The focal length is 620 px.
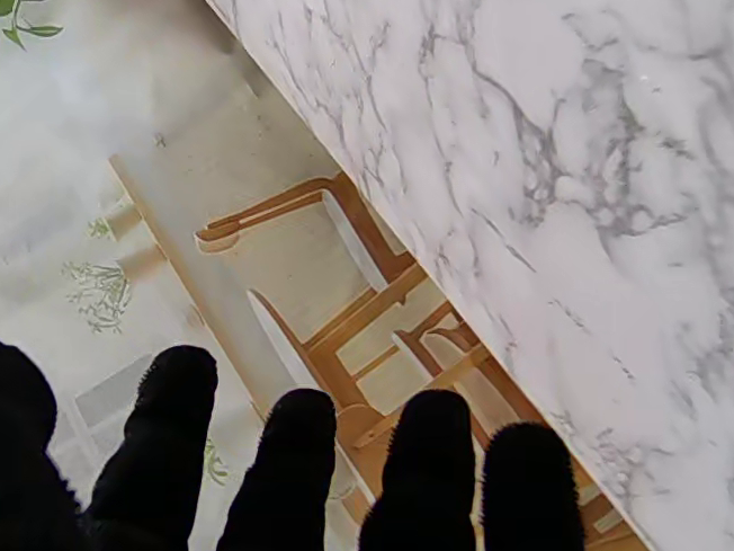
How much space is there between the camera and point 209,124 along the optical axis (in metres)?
0.682

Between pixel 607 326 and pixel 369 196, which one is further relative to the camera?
pixel 369 196

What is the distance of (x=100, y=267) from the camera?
25.07 inches

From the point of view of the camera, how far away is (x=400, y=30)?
0.325m

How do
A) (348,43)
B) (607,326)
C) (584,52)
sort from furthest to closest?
(348,43)
(607,326)
(584,52)

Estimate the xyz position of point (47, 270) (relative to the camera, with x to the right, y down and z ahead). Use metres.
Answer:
(-0.352, -0.006, 0.628)

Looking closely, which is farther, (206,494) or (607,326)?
(206,494)

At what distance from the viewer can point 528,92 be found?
0.265 meters

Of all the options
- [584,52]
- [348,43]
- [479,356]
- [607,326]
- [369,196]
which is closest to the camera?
[584,52]

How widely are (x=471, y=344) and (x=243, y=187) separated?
0.939 feet

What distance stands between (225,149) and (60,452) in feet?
1.218

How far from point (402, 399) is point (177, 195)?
0.326 metres

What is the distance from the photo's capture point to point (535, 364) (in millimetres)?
420

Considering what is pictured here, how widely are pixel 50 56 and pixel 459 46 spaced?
1.899 ft

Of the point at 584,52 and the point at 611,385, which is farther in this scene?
the point at 611,385

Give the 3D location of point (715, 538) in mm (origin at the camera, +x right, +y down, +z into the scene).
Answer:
(165, 128, 338)

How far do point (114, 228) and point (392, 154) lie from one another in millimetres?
373

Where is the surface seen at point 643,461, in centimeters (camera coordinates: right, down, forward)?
(14.2, 9.9, 36.2)

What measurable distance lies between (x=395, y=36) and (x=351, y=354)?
360mm

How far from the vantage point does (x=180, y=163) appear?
0.674 metres

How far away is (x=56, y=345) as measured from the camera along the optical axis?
60.3 cm

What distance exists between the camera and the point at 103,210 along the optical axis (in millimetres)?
657

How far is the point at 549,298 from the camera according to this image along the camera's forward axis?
1.151ft
